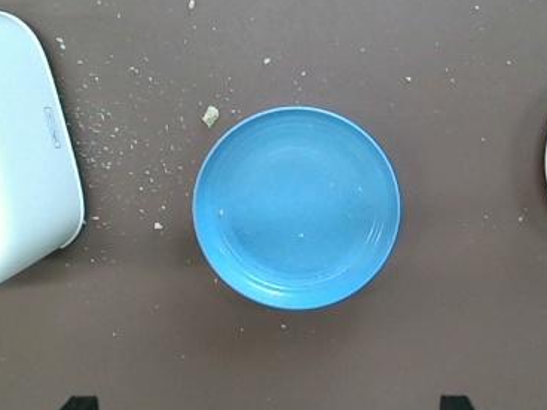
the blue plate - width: 19.9 cm
